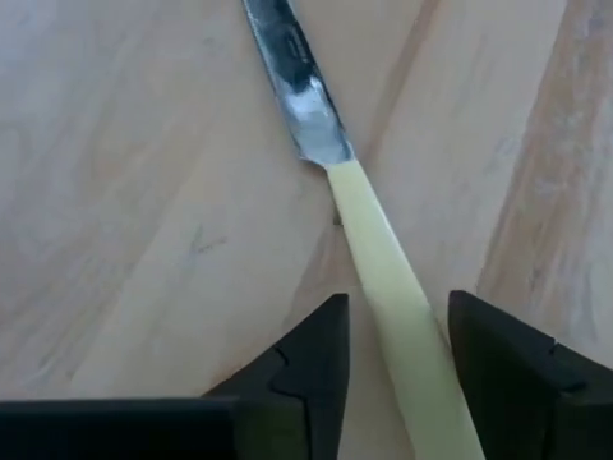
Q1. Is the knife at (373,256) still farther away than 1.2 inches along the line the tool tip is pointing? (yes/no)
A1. No

